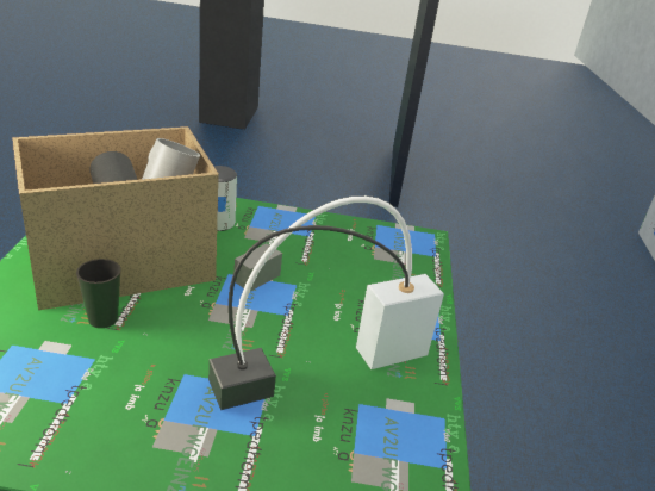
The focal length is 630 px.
| depth at the cup located at (100, 293) (cm) | 98.4 |
| distance from camera to the block located at (266, 273) (cm) | 116.8 |
| farther from camera (the spot at pixel (207, 409) vs the spot at pixel (149, 247)) | spot at pixel (149, 247) |
| the spot at pixel (304, 190) distance to camera (cm) | 278.6 |
| the spot at pixel (587, 252) distance to camera (cm) | 261.8 |
| the spot at pixel (45, 154) distance from lens (cm) | 110.8 |
| the spot at pixel (586, 483) z distance from camera (cm) | 162.8 |
